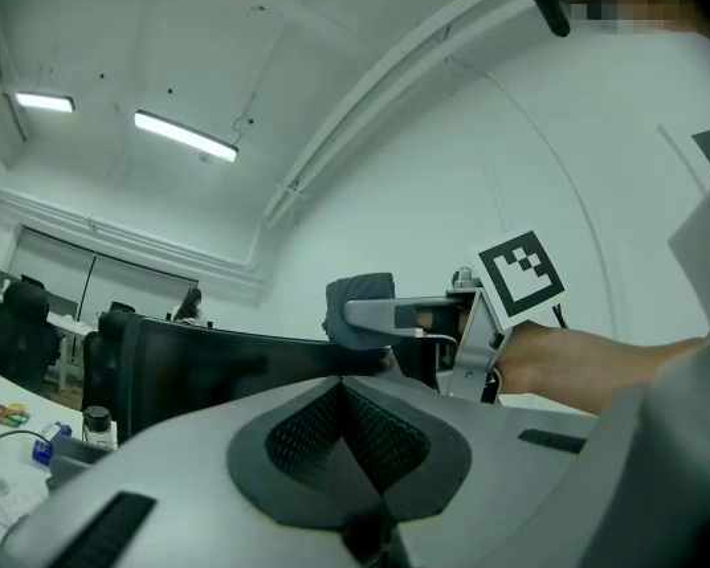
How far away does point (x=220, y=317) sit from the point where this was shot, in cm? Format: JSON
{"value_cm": 268.0}
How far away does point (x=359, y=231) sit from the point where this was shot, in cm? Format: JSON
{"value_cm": 153.7}
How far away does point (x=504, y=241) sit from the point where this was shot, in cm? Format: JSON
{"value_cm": 13.4}
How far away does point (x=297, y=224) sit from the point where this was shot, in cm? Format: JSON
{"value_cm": 279.7}
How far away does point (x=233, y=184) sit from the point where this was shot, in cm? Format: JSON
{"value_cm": 259.7}
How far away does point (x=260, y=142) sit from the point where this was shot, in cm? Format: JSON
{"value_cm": 205.2}
